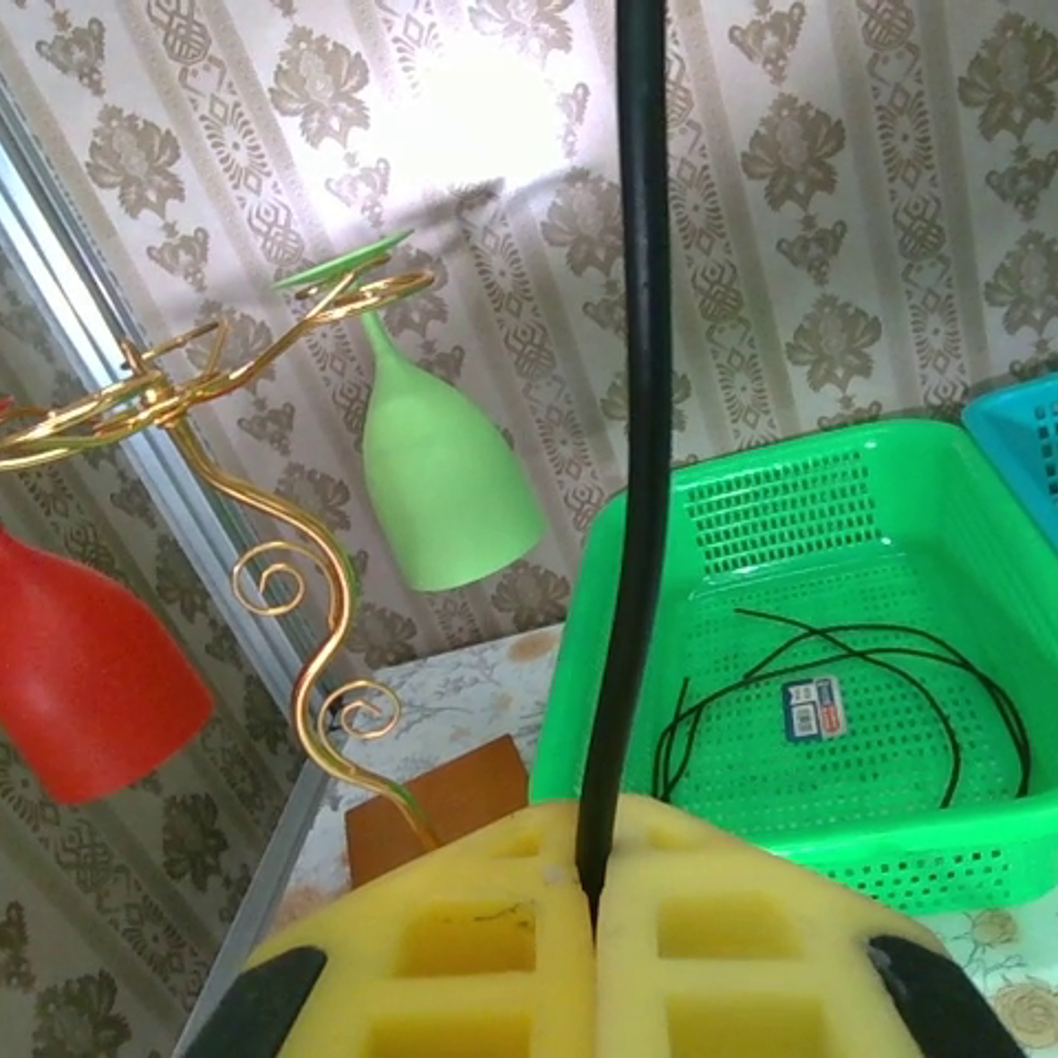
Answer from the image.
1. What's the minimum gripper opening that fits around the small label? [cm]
Roughly 3.4 cm.
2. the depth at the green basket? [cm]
Roughly 63.4 cm.
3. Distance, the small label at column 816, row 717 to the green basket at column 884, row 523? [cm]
Roughly 18.7 cm.
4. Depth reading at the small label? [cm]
Roughly 51.4 cm.
